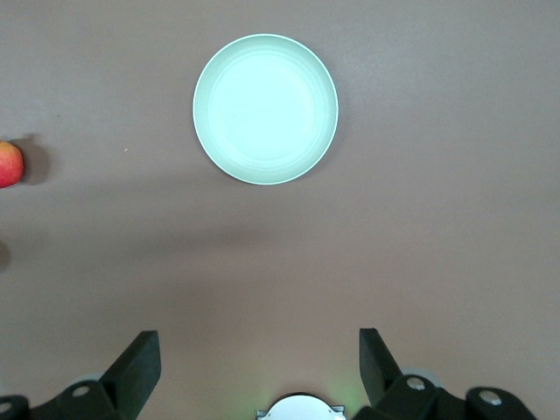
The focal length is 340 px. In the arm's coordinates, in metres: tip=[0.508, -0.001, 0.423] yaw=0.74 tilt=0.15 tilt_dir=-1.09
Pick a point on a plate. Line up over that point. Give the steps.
Plate: at (265, 104)
Spot straight below the gripper: (282, 183)
Error right in the picture: about -0.023 m
Error up in the picture: about 0.127 m
Picture right, in the arm's axes = (cos(yaw), sin(yaw)) = (cos(0.74), sin(0.74)) = (0.738, 0.674)
Picture up, in the arm's axes = (-sin(yaw), cos(yaw)) = (-0.674, 0.738)
Move = error right * picture right + error up * picture up = -0.023 * (0.738, 0.674) + 0.127 * (-0.674, 0.738) = (-0.103, 0.078) m
Goal = tip + move = (0.508, -0.001) + (-0.103, 0.078) = (0.405, 0.077) m
Length of the move = sqrt((-0.103)^2 + 0.078^2) = 0.129 m
Lined up already (within 0.02 m)? 0.129 >= 0.02, so no
